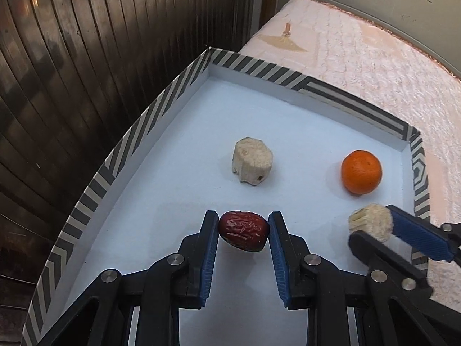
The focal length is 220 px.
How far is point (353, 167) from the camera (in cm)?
14.7
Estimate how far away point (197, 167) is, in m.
0.164
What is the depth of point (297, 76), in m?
0.182
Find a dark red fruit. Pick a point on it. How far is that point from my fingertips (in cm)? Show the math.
Where the fingertips would meet: at (241, 224), depth ≈ 13.1 cm
Dark red fruit: at (245, 230), depth ≈ 11.0 cm
Forward = object depth − fingertip depth = 11.0 − 13.1 = -2.1 cm
Right of the fingertips ≈ 0.2 cm
Down from the fingertips ≈ -0.2 cm
Distance = √(forward² + right² + down²) = √((-2.1)² + 0.2² + (-0.2)²) = 2.1 cm
